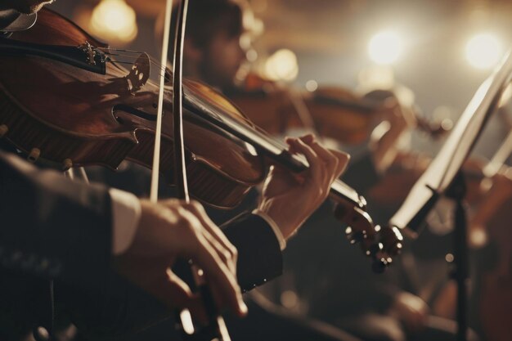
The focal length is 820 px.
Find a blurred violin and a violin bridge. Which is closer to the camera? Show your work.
Blurred violin: at (316, 109), depth ≈ 175.5 cm
Violin bridge: at (138, 74), depth ≈ 77.4 cm
Comparison: 77.4 < 175.5
Closer: violin bridge
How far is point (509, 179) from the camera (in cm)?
164.3
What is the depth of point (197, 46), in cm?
145.7
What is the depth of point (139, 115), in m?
0.774
